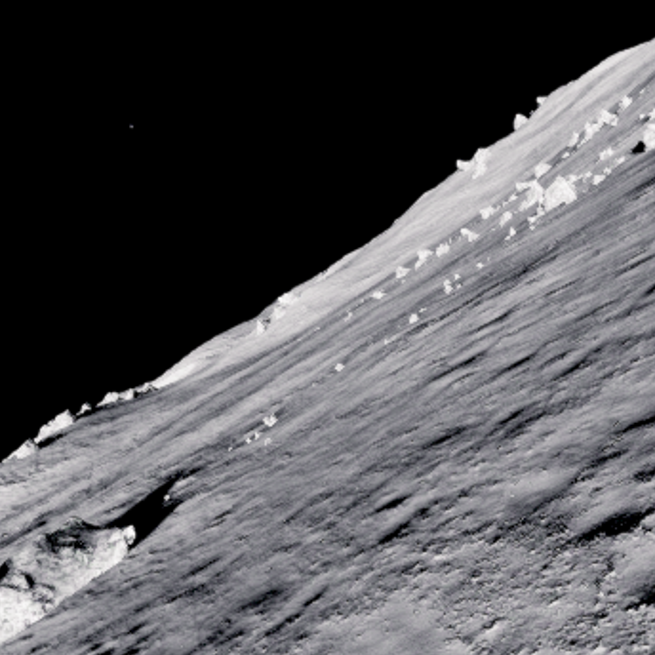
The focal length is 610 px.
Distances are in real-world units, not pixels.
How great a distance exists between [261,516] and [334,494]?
2.62 meters

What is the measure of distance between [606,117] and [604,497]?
75.1m

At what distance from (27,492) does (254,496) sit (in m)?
64.9

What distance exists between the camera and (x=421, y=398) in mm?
14074

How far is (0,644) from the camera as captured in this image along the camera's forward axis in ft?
52.6

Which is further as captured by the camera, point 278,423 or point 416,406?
point 278,423

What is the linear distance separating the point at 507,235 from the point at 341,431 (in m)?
27.7

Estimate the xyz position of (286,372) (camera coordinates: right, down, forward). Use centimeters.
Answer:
(-286, 341, 4234)

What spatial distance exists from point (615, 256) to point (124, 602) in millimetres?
14568

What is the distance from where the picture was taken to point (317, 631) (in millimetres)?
6635

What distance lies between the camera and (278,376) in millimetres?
42948

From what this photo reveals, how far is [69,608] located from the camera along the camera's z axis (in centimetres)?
1570

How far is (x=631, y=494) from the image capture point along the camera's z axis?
5606 millimetres

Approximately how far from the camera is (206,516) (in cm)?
1672

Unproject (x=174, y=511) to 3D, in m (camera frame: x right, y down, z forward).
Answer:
(-5.40, 6.54, 20.59)

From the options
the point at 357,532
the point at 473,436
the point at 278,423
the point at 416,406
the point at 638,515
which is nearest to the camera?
the point at 638,515

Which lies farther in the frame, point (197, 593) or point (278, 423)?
point (278, 423)

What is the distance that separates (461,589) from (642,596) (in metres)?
1.87

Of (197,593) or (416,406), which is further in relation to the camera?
(416,406)

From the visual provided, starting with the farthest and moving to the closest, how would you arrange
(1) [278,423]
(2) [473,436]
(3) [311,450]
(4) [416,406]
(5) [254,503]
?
(1) [278,423] → (3) [311,450] → (5) [254,503] → (4) [416,406] → (2) [473,436]

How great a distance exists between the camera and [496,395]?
430 inches

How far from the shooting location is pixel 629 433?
22.1 feet

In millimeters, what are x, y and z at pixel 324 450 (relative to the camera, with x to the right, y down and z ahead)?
(-84, 3250, 15385)
